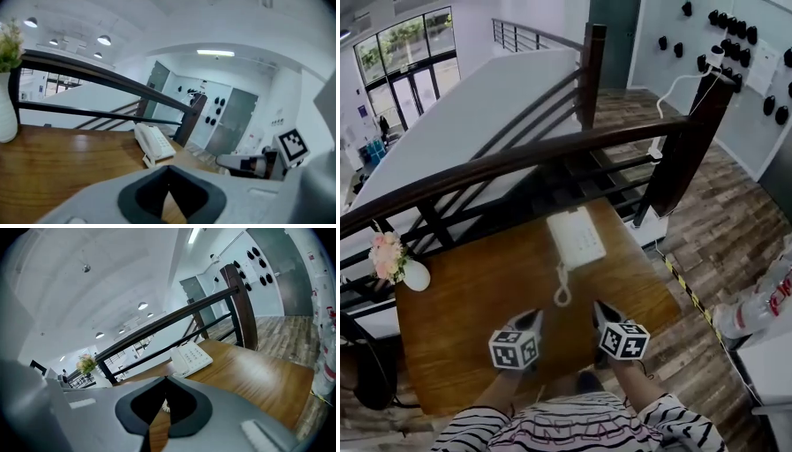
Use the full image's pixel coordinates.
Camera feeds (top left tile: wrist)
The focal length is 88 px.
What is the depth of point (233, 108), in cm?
297.4
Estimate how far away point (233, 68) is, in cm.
274.7
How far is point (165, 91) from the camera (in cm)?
453.4
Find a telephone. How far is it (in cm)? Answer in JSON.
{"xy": [154, 142], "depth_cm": 49.9}
